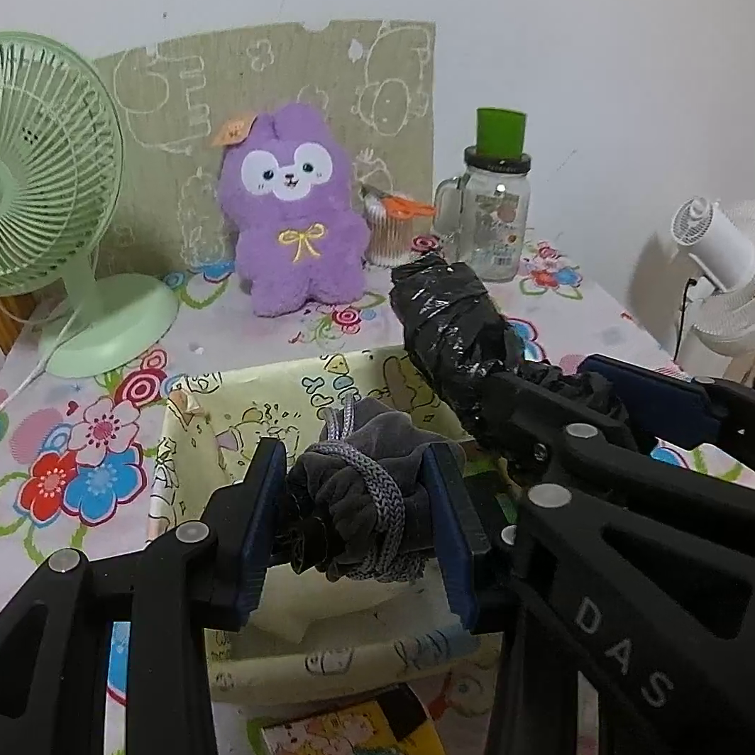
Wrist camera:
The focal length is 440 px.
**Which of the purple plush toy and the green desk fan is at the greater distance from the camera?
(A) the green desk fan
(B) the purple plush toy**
(B) the purple plush toy

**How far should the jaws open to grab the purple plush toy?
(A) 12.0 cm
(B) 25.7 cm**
(A) 12.0 cm

